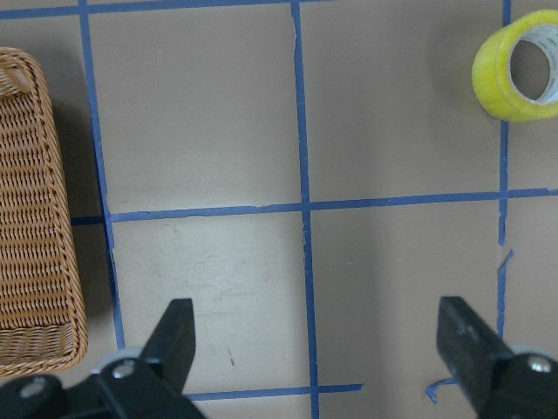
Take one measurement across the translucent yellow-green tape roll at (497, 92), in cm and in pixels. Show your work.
Actual size ≈ 10.2 cm
Edge pixels: (514, 22), (514, 120)
Size in pixels = 120 - 22 = 98 px
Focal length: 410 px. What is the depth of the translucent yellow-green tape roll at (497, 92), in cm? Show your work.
Depth = focal length * actual size / size in pixels = 410 * 10.2 / 98 = 42.7 cm
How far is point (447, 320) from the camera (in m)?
0.14
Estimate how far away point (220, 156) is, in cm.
48.0
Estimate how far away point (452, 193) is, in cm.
49.2
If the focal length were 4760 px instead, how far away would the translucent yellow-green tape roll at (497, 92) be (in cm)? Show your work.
Depth = focal length * actual size / size in pixels = 4760 * 10.2 / 98 = 495.4 cm
